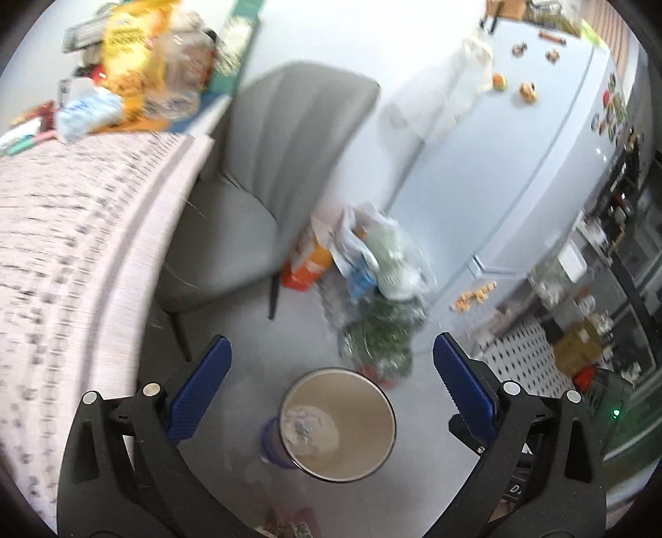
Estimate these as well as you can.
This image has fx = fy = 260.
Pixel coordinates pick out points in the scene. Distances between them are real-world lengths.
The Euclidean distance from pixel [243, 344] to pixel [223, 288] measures forty-two centimetres.
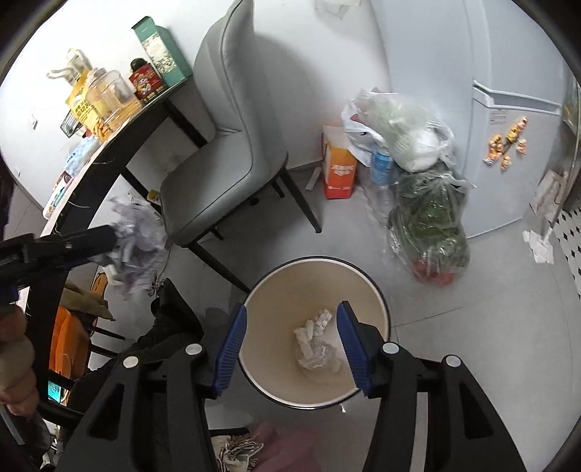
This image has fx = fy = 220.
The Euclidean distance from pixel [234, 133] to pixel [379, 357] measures eighty-five centimetres.
